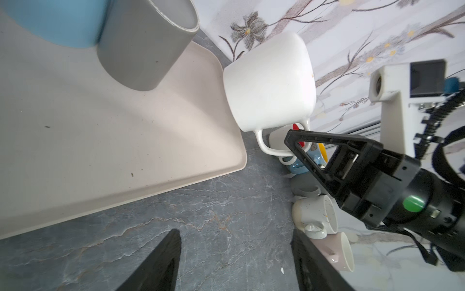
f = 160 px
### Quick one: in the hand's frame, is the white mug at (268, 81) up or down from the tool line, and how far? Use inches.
2.6 in up

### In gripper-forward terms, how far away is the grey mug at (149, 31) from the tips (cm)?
~13.6 cm

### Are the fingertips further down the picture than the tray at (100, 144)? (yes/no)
yes

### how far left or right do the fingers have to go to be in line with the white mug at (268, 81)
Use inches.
1.4 in right

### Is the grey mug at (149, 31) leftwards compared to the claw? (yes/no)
yes

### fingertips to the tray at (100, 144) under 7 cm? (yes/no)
no

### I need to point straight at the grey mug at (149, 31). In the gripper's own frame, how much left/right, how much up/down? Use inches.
3.5 in left, 4.3 in up

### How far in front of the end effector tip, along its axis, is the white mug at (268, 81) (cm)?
~12.1 cm

